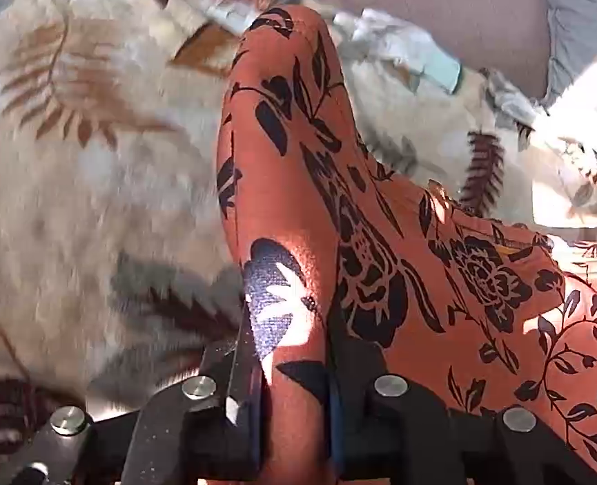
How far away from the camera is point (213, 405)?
79mm

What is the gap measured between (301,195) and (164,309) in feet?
0.51

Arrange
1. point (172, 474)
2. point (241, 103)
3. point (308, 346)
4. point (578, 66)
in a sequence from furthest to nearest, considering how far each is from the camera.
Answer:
point (578, 66), point (241, 103), point (308, 346), point (172, 474)

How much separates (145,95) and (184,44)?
7.8cm

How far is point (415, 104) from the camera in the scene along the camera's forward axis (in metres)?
0.44

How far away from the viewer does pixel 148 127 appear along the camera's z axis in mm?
289

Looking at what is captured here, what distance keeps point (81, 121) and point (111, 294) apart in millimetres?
131

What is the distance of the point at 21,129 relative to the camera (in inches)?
9.52

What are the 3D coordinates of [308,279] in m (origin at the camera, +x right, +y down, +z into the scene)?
(0.002, 0.009, 0.100)

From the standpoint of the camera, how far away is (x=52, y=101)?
0.856 feet

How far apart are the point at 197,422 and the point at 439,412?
0.153 feet

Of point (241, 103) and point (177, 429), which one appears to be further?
point (241, 103)

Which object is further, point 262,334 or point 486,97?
point 486,97

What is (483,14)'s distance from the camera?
0.48m

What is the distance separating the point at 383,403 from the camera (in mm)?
78

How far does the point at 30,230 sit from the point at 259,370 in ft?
0.66

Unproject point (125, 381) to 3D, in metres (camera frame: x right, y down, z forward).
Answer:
(-0.092, 0.078, 0.209)

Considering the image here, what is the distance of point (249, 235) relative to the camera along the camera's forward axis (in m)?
0.11

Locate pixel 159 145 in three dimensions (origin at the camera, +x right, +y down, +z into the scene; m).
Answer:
(-0.100, -0.068, 0.287)

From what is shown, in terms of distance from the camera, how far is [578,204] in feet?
1.63

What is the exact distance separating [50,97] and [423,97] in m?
0.39

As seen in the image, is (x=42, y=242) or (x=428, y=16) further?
(x=428, y=16)

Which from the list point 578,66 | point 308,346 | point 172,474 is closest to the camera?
point 172,474
